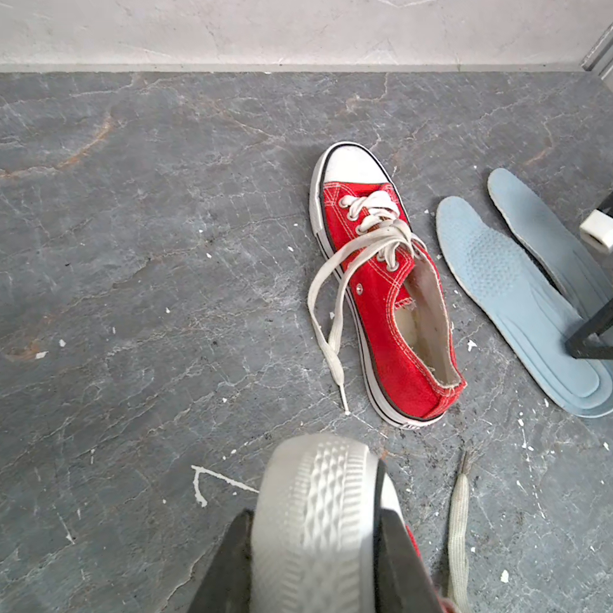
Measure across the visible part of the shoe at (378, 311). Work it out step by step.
True size ≈ 24.0 cm
Endpoints: (336, 143), (407, 427)
Size in pixels = √((407 − 336)² + (427 − 143)²) = 293 px
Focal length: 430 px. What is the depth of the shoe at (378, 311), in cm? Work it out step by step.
Depth = focal length × true size / size in pixels = 430 × 24.0 / 293 = 35.2 cm
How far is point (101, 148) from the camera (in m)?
0.378
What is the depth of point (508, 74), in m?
0.630
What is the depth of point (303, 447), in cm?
9.4
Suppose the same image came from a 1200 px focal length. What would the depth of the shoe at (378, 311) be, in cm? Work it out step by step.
Depth = focal length × true size / size in pixels = 1200 × 24.0 / 293 = 98.3 cm
